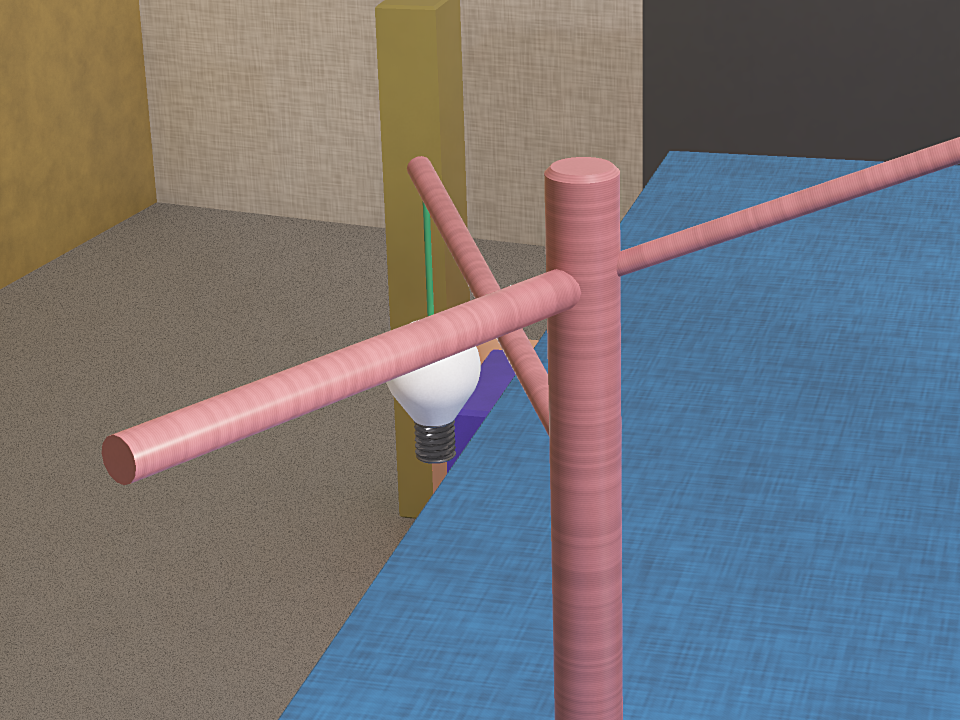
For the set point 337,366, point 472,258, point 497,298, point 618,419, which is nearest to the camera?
point 337,366

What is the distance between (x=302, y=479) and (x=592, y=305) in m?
2.538

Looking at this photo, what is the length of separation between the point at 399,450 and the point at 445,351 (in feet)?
7.849

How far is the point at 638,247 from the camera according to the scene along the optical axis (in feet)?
2.205

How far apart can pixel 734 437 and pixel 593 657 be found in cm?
68.1

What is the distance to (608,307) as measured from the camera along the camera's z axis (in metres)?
0.675

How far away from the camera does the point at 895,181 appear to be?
0.647 meters

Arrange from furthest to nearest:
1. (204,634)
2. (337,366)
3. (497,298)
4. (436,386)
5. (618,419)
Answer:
(204,634) → (436,386) → (618,419) → (497,298) → (337,366)

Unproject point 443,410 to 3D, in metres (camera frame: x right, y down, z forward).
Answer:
(-0.015, 0.020, 0.858)

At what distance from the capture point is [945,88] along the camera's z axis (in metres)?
2.802

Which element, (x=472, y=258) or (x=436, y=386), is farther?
(x=436, y=386)

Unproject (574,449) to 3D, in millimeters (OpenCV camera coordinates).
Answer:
(30, 29, 691)

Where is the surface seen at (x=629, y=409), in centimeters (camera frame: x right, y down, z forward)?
(10.0, 3.3, 143.3)

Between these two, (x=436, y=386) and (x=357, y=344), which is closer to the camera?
(x=357, y=344)

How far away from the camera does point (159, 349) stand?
368.9 cm

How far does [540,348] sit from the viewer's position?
1539mm

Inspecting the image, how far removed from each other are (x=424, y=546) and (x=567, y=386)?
0.584 m

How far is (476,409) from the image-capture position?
1.833m

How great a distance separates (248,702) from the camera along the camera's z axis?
8.535ft

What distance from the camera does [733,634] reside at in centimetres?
115.0

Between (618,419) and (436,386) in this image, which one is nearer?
(618,419)

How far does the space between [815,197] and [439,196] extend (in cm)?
20.1

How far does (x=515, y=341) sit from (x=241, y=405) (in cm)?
19.7
